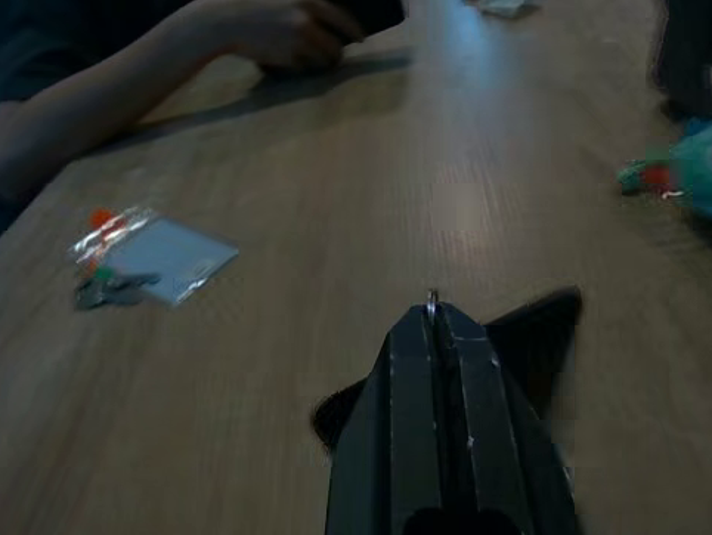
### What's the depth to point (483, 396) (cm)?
About 7.8 cm.

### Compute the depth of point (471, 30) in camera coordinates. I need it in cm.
It's about 63.0 cm away.

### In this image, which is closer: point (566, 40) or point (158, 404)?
Point (158, 404) is closer.

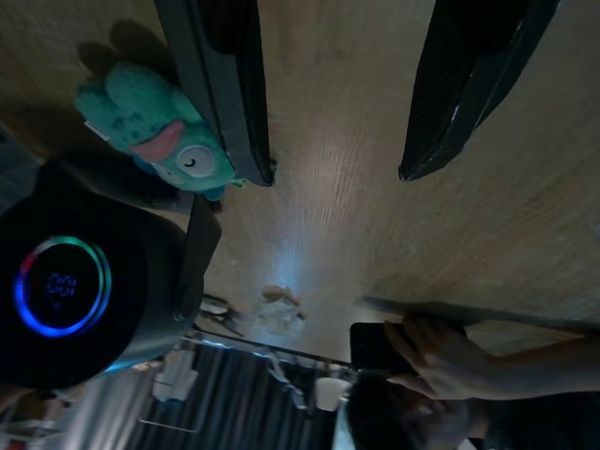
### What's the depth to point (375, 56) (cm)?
About 20.1 cm.

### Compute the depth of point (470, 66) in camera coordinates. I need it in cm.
It's about 6.8 cm away.

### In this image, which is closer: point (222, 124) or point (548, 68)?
Point (222, 124) is closer.

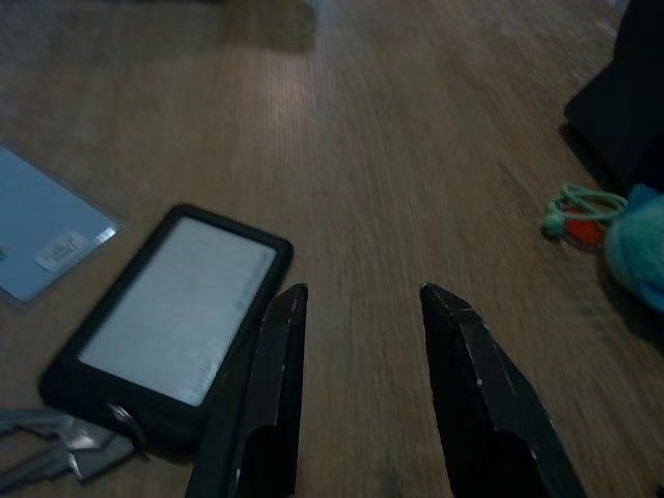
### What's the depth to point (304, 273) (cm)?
About 21.5 cm.

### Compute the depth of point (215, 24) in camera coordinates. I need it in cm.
It's about 34.2 cm away.

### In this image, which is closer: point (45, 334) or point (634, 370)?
Point (45, 334) is closer.

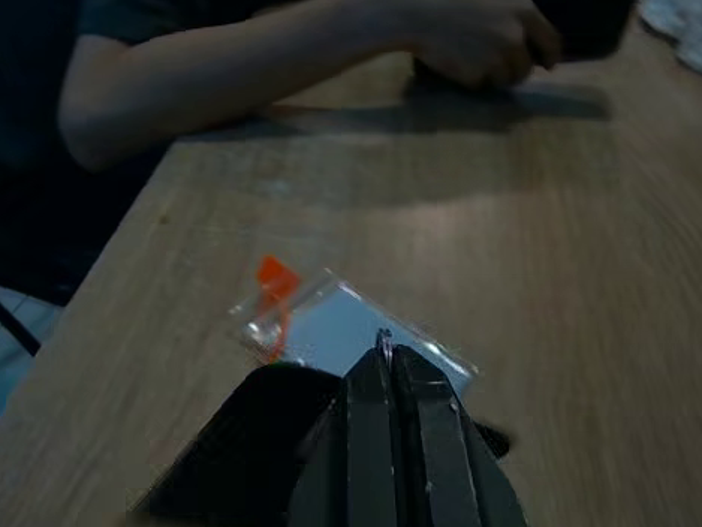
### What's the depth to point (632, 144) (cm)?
About 46.9 cm.

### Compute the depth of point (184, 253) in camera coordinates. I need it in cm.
It's about 35.6 cm away.

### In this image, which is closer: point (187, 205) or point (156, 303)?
Point (156, 303) is closer.

